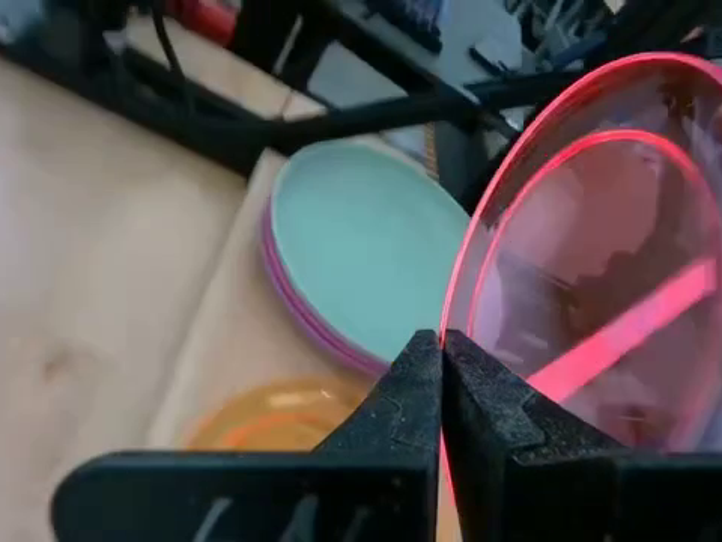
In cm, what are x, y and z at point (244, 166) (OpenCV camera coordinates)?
(-10.3, -9.4, 44.6)

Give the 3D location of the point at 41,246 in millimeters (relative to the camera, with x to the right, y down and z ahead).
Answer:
(-201, -16, 320)

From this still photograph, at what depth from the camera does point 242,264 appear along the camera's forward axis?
1.095 ft

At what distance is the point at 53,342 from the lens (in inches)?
11.41

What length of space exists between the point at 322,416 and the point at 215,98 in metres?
0.317

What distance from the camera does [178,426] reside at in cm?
25.1

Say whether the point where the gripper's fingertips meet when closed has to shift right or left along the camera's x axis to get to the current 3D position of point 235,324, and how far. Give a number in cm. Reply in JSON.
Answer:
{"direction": "left", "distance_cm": 9.4}

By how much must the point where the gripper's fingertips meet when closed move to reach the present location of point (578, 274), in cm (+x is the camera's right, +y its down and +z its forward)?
(4.4, -1.9, 2.6)

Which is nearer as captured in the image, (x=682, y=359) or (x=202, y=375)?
(x=682, y=359)

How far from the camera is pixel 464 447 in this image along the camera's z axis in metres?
0.080

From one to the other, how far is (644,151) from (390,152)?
31.4 cm

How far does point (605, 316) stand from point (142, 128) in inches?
16.01

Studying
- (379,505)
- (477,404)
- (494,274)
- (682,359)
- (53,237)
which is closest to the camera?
(379,505)

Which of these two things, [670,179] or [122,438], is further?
[122,438]

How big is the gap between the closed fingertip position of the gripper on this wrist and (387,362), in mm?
188

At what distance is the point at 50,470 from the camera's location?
253 millimetres

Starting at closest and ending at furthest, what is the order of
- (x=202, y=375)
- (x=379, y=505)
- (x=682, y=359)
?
(x=379, y=505) → (x=682, y=359) → (x=202, y=375)

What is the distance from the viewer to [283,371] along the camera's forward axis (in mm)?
299

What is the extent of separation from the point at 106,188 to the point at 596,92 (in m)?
0.348

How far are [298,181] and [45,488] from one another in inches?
8.90

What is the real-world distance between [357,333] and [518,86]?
23.3cm

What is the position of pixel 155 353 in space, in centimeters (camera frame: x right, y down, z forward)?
(-12.9, 5.2, 31.6)

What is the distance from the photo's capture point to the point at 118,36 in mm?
405

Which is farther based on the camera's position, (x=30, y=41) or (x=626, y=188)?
(x=30, y=41)

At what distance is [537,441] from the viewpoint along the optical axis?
2.34 inches

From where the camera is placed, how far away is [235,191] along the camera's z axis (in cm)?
43.7

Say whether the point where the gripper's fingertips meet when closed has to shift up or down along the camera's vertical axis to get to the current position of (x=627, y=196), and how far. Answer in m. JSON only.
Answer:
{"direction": "up", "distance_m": 0.042}
